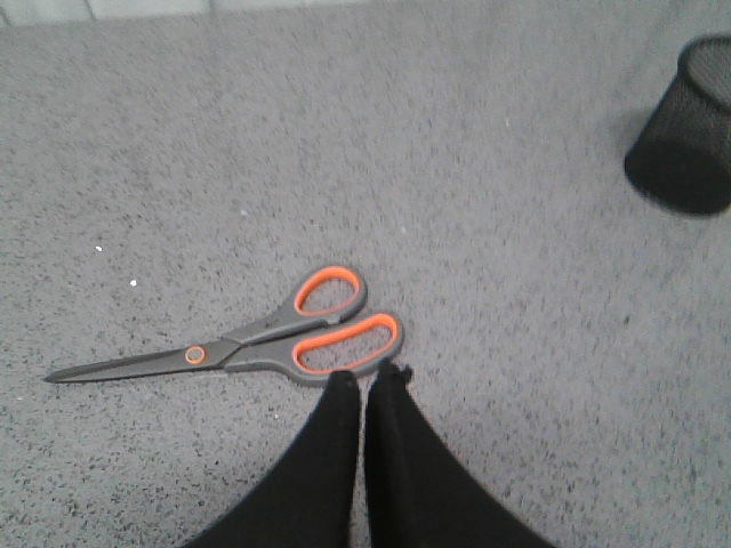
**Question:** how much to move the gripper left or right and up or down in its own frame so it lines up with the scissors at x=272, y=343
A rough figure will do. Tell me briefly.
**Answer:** Move 5 centimeters left and 9 centimeters down.

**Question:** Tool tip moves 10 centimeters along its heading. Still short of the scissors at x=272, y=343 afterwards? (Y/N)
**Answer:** Y

